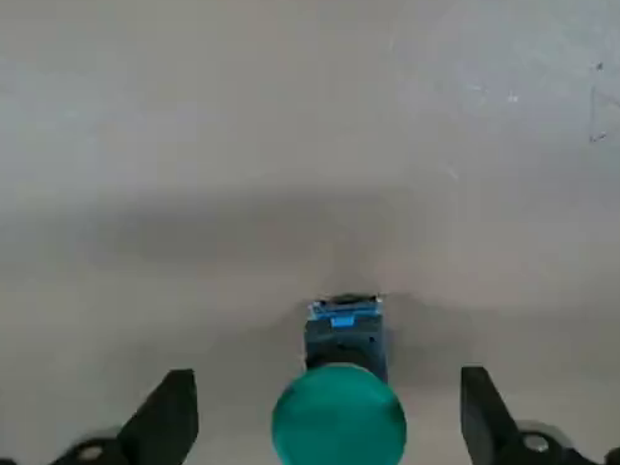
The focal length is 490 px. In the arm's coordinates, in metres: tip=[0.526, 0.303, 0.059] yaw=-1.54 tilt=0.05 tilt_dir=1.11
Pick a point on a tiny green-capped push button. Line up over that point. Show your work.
Tiny green-capped push button: pixel (339, 424)
Where the gripper would land: (332, 373)
Offset right in the picture ~ 0.005 m
Offset up in the picture ~ -0.003 m
Picture right, in the arm's axes = (cos(yaw), sin(yaw)) = (cos(-1.54), sin(-1.54)) = (0.031, -1.000)
Picture up, in the arm's axes = (-sin(yaw), cos(yaw)) = (1.000, 0.031)
Move = offset right * picture right + offset up * picture up = 0.005 * (0.031, -1.000) + (-0.003) * (1.000, 0.031) = (-0.003, -0.005) m
New position = tip + move = (0.526, 0.303) + (-0.003, -0.005) = (0.523, 0.298) m
Distance to move = sqrt((-0.003)**2 + (-0.005)**2) = 0.006 m
Already lined up (within 0.02 m)? 0.006 < 0.02, so yes
